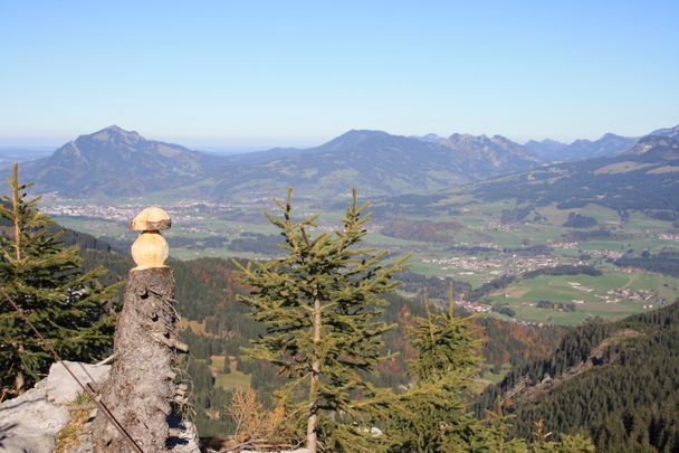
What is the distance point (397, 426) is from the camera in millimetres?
19203

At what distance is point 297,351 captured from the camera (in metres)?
14.0

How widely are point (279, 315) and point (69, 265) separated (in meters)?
10.3

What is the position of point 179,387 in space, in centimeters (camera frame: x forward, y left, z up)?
(567, 167, -168)

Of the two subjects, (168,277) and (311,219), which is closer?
(168,277)

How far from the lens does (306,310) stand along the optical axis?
13914 millimetres

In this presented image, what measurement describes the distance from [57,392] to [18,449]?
10.7ft

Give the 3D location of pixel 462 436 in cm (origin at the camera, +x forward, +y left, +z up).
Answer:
(1841, -418, -711)

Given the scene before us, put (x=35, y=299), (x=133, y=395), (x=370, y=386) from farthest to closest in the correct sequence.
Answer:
1. (x=35, y=299)
2. (x=370, y=386)
3. (x=133, y=395)

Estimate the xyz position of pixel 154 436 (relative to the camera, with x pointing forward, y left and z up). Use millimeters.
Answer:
(5371, 1828, -2076)

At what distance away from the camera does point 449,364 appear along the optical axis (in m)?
19.4

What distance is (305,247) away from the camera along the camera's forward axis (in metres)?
13.4

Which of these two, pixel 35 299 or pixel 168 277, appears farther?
pixel 35 299

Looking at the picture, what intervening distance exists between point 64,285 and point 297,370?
401 inches

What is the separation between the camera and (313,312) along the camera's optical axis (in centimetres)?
1384

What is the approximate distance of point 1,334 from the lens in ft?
57.3

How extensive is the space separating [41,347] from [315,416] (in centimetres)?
1068

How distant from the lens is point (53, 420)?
11.2m

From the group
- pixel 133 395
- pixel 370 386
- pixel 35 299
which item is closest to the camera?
pixel 133 395

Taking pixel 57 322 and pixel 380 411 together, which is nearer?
pixel 380 411

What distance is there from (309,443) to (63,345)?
385 inches

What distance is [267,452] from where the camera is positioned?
1173cm

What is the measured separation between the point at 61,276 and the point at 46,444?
1170cm
